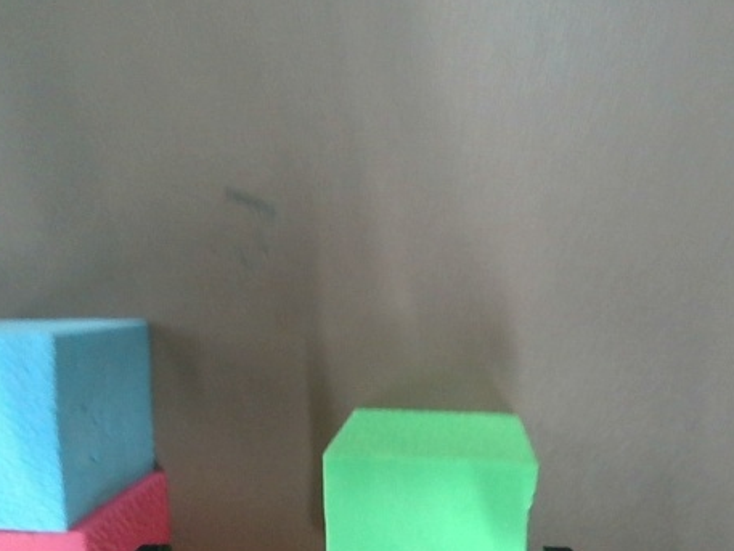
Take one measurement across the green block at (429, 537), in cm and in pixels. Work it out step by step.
Actual span ≈ 4.9 cm
Opposite edges: (327, 532), (526, 543)
Span in pixels = √((526 - 327)² + (543 - 532)²) = 199 px
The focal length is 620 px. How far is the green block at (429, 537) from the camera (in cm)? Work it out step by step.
Depth = focal length · actual span / span in pixels = 620 · 4.9 / 199 = 15.3 cm
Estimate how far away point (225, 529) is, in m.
0.24
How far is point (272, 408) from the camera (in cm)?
23.5
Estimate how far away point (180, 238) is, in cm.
23.2
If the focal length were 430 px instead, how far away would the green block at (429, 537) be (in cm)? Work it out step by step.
Depth = focal length · actual span / span in pixels = 430 · 4.9 / 199 = 10.6 cm
